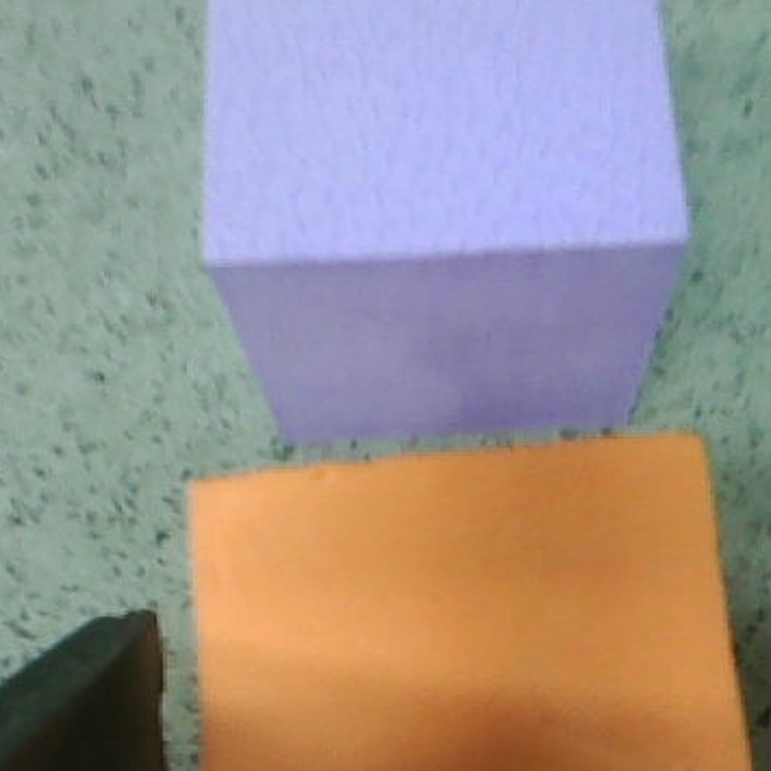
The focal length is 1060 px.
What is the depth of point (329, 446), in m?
0.185
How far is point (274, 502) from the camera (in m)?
0.120
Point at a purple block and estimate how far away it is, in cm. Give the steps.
Location: (448, 218)
Endpoints: (205, 199), (683, 199)
Size in pixels = 683 - 205 = 478 px
Physical size ≈ 6.0 cm
Distance = focal length × physical size / size in pixels = 1060 × 6.0 / 478 = 13.3 cm
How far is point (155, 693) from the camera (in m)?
0.107
